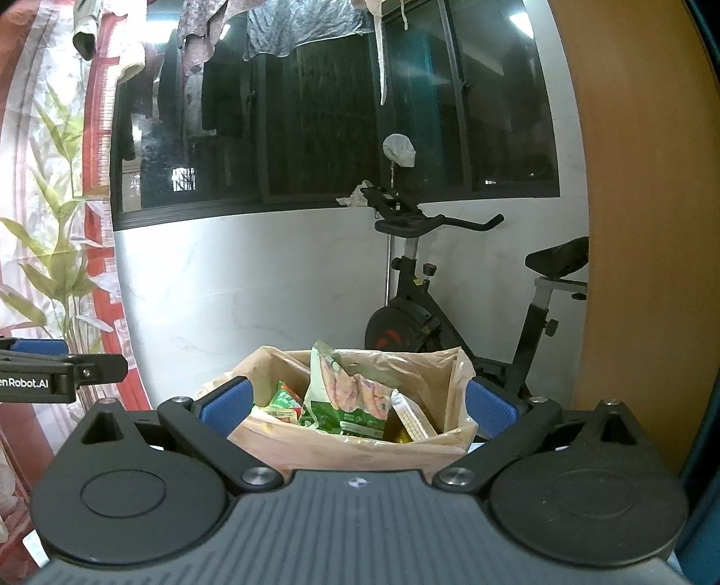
From where this photo was taken, how far away is point [353, 100]?
[A] 0.76 m [B] 0.16 m [C] 1.66 m [D] 0.35 m
-> [C] 1.66 m
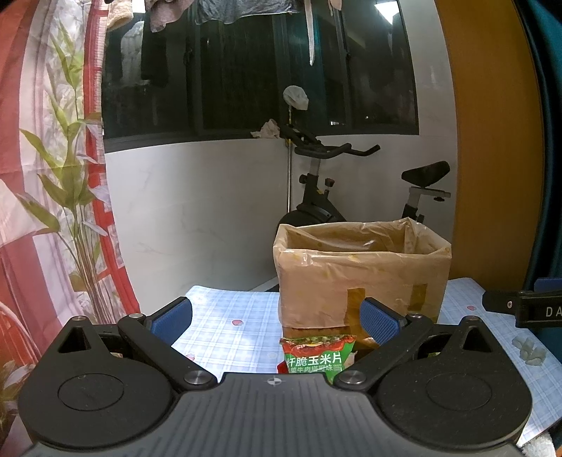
From where this photo was taken, how far away is point [438, 67]?
[A] 0.65 m [B] 0.96 m
-> [B] 0.96 m
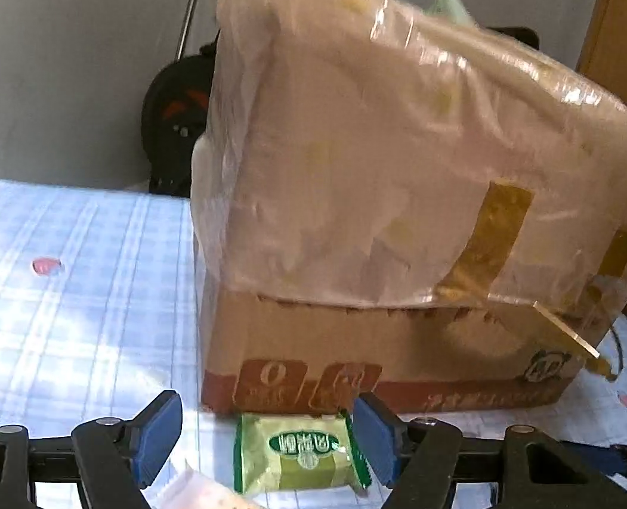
From where this photo was taken, how far away is point [122, 23]?
[A] 0.77 m [B] 1.13 m
-> [B] 1.13 m
